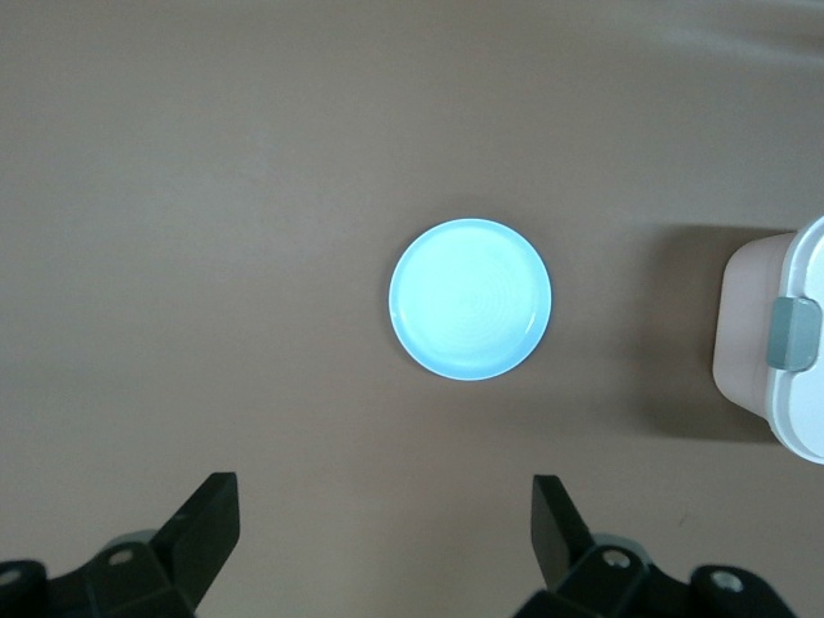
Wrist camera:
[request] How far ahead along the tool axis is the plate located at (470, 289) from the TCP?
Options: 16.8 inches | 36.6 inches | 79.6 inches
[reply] 16.8 inches
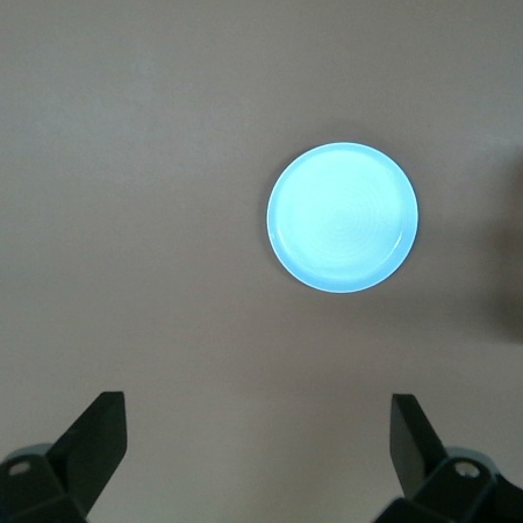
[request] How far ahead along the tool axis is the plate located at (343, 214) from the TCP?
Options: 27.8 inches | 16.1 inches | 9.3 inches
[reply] 16.1 inches
